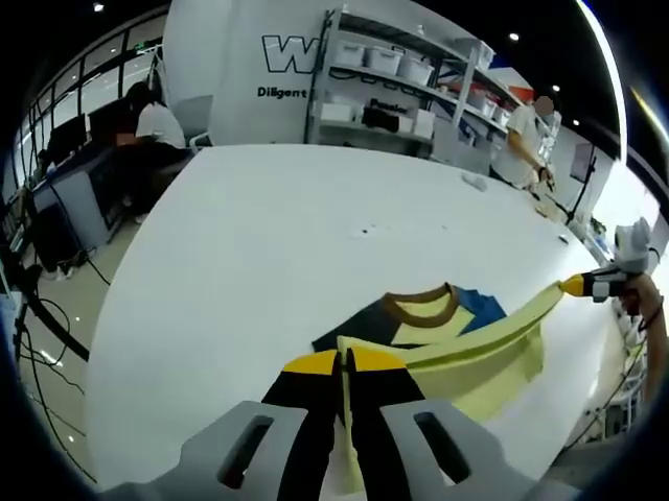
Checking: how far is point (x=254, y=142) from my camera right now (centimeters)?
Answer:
Approx. 213.4 cm.
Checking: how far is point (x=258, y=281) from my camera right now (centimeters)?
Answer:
Approx. 30.2 cm.
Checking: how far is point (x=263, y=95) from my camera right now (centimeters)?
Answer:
Approx. 182.3 cm.
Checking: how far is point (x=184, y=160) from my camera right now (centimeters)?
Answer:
Approx. 132.2 cm.
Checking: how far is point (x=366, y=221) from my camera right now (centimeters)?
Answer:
Approx. 46.5 cm.
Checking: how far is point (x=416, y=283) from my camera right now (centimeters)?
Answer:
Approx. 35.1 cm.
